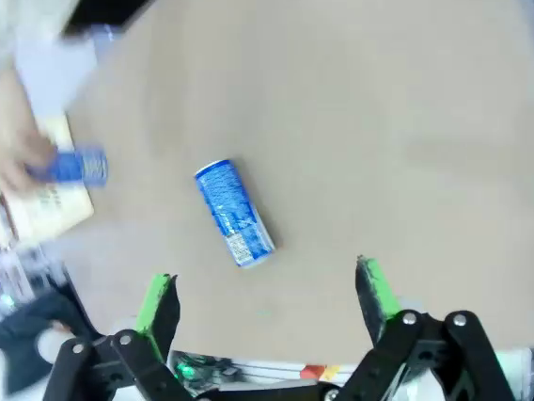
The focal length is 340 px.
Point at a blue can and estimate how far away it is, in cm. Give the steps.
Location: (239, 222)
Endpoints: (210, 164), (258, 261)
Size in pixels = √((258 − 210)² + (261 − 164)²) = 108 px
Physical size ≈ 13.1 cm
Depth = focal length × physical size / size in pixels = 340 × 13.1 / 108 = 41.2 cm
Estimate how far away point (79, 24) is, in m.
0.510
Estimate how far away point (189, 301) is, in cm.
57.3
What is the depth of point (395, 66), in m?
0.302
